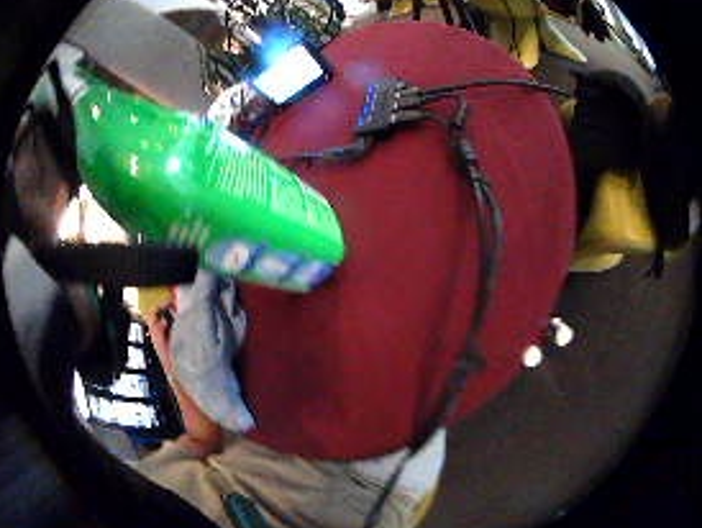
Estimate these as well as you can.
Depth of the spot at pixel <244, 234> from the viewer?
About 8.8 centimetres.
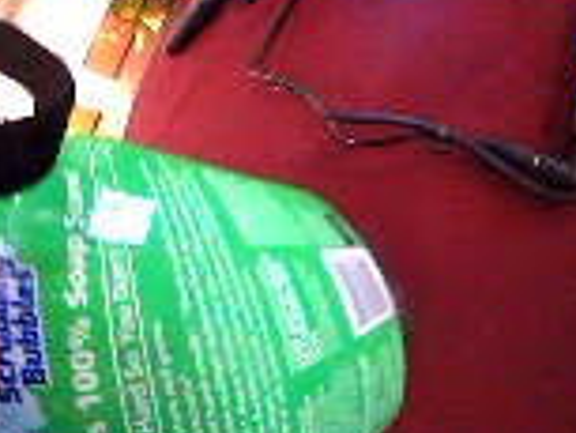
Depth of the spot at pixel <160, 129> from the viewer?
About 42.7 centimetres.
